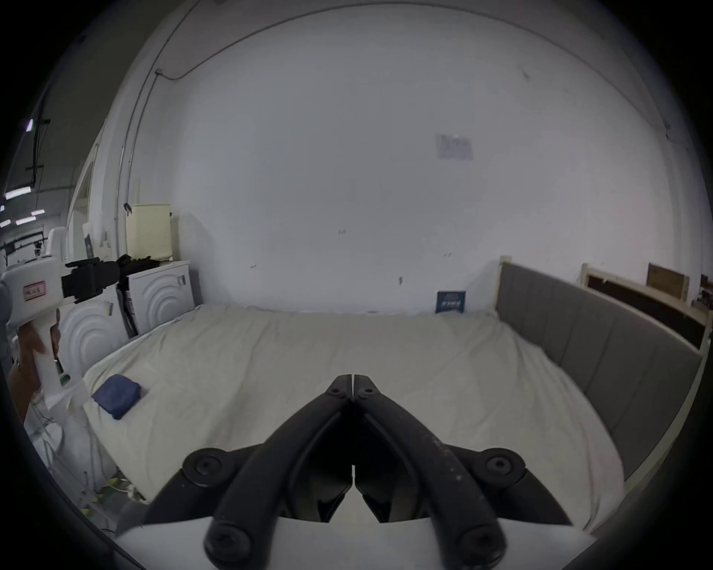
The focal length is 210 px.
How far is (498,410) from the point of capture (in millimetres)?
402

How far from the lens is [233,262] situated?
4.427ft

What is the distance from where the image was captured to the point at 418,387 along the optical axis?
0.551 meters

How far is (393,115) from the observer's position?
3.161 ft

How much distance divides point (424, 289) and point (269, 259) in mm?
983

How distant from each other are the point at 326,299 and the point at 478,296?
0.935 meters

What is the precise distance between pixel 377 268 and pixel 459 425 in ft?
3.023

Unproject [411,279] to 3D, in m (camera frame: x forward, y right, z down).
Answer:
(1.182, 0.315, -0.034)

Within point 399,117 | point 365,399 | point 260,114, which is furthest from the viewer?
point 260,114

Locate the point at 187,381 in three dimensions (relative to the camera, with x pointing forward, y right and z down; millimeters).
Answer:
(511, -569, 324)

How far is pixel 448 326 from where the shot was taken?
3.075ft

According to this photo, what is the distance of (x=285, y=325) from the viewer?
1.010m

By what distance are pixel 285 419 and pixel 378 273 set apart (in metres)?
0.916

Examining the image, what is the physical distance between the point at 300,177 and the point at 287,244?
42.4 centimetres

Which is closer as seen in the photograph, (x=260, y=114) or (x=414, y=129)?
(x=414, y=129)

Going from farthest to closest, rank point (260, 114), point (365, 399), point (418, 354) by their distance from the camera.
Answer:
1. point (260, 114)
2. point (418, 354)
3. point (365, 399)

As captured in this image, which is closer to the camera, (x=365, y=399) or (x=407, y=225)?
(x=365, y=399)

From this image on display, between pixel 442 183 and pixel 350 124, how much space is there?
640 mm

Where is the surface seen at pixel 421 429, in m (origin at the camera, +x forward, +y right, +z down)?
(0.061, 0.023, 0.050)

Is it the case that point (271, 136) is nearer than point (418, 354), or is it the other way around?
point (418, 354)

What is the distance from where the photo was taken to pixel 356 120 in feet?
3.289

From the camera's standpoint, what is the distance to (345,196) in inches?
44.50

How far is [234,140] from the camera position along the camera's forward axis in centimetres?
113.0
